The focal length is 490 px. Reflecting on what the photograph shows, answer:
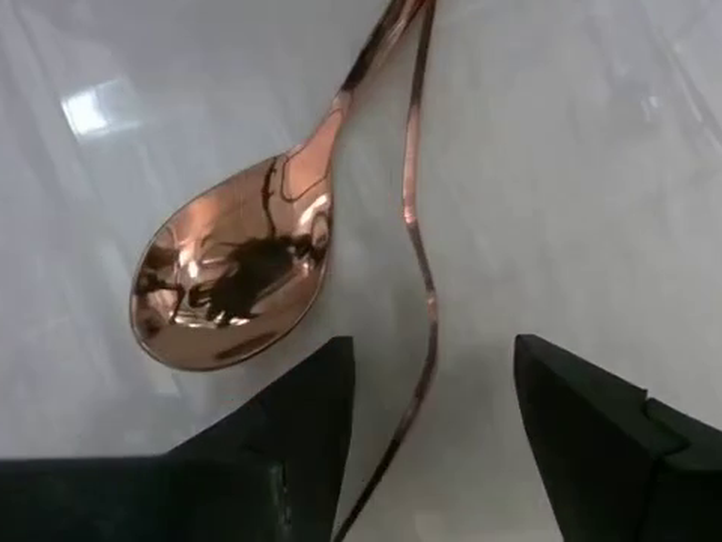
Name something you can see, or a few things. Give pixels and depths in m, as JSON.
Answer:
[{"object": "spoon", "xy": [232, 283], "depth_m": 0.101}]

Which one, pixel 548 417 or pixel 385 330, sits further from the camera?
pixel 385 330

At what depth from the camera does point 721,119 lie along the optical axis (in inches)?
5.42

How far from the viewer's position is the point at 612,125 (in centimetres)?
13.3

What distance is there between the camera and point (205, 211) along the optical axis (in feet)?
0.343

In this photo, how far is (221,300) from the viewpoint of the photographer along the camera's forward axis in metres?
0.100

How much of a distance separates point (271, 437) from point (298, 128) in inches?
3.24

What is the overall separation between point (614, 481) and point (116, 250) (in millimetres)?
107

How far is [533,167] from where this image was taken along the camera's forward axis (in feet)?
0.420

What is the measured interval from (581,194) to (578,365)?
0.060m

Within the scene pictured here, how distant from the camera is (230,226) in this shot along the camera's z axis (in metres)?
0.104

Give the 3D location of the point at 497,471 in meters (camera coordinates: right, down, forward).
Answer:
(0.033, 0.048, 0.114)

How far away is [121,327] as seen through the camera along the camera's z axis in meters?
0.110

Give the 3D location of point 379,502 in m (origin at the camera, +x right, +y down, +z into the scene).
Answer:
(0.004, 0.053, 0.110)

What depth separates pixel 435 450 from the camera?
0.113 m

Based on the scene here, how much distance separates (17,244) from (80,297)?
0.058 feet

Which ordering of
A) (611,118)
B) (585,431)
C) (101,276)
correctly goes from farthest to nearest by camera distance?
1. (611,118)
2. (101,276)
3. (585,431)

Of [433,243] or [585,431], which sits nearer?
[585,431]
